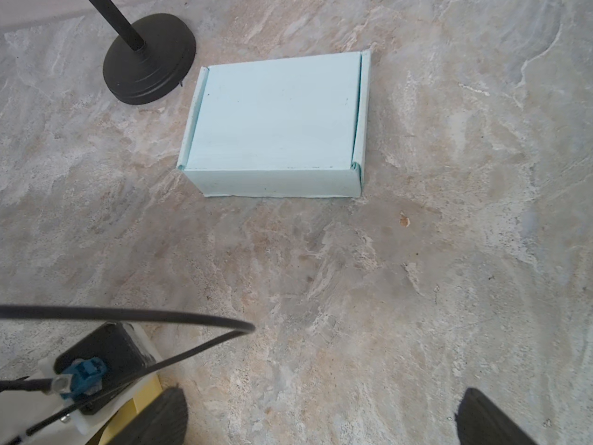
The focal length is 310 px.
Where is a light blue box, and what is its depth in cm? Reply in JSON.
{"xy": [273, 138], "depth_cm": 25.5}
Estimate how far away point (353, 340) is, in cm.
23.4
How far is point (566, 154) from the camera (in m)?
0.241
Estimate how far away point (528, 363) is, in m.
0.206
